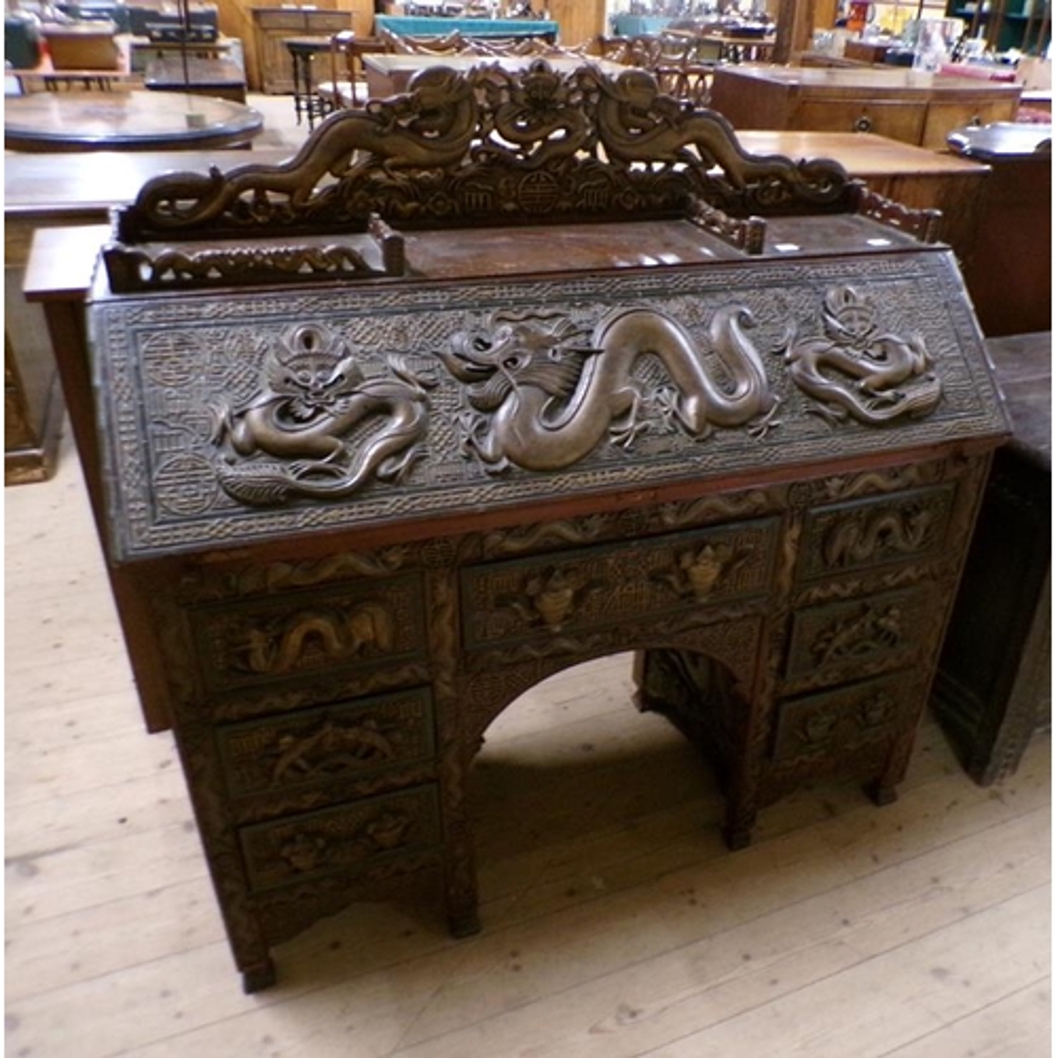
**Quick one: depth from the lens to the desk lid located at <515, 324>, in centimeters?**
Around 185.7 centimeters.

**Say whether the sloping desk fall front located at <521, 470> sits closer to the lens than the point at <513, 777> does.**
Yes.

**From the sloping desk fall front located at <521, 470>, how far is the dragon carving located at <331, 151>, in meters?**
Looks like 0.537 meters.

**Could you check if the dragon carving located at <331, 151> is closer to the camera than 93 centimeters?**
No.

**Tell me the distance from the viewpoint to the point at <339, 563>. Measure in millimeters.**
It's 1727 millimeters away.

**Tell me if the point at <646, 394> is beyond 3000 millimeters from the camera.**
No.

